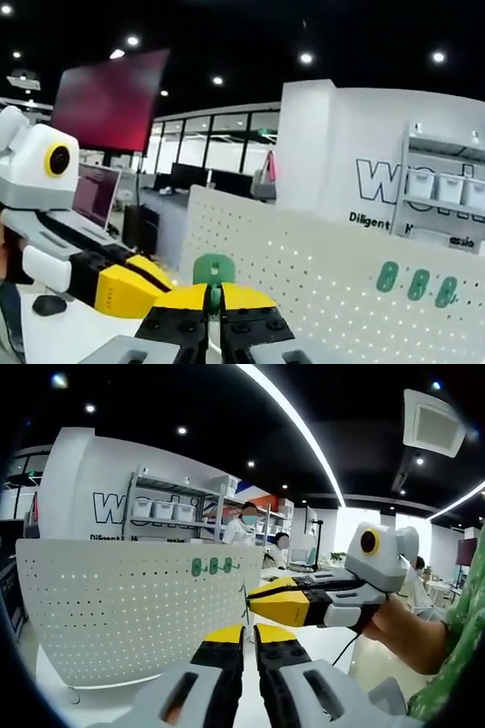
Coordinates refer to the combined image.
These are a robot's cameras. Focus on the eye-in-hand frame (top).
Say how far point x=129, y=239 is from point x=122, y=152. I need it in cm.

228.9cm

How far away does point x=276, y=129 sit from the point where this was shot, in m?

3.759m

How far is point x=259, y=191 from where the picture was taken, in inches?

109.4in

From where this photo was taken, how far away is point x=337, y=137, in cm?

262.5cm

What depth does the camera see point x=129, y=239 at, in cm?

247.4cm

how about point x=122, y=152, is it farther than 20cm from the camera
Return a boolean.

true

